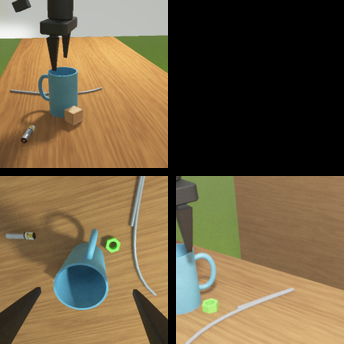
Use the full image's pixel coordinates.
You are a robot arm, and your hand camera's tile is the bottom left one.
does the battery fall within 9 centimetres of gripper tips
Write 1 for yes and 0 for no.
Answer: 0
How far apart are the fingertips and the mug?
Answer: 10.6 centimetres
